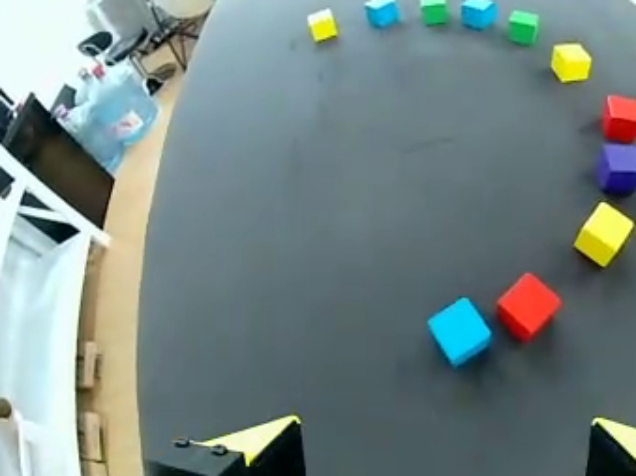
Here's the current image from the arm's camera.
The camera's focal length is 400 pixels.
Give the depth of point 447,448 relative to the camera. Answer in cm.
around 21.7 cm
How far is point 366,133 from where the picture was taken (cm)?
around 37.0 cm
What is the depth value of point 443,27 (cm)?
around 43.0 cm
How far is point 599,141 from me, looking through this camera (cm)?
around 28.3 cm
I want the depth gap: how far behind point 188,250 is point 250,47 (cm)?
around 16.6 cm
